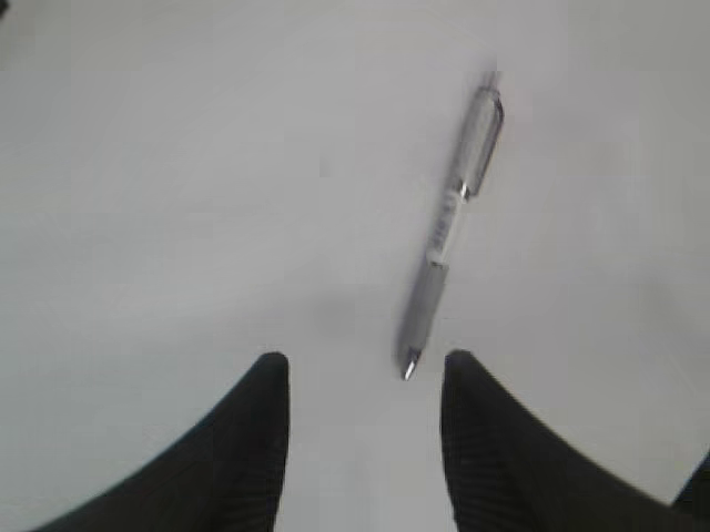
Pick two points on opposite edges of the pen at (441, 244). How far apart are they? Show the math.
True size ≈ 14.2 cm
Endpoints: (400, 370), (498, 75)
Apparent size = sqrt((498 - 400)^2 + (370 - 75)^2) = 311 px
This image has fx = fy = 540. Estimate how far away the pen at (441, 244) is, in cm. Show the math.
Depth = focal length * true size / apparent size = 540 * 14.2 / 311 = 24.7 cm
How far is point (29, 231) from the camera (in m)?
0.235
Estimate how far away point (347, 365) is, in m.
0.247
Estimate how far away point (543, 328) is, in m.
0.255
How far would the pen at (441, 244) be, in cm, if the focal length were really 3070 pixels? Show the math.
Depth = focal length * true size / apparent size = 3070 * 14.2 / 311 = 140.2 cm
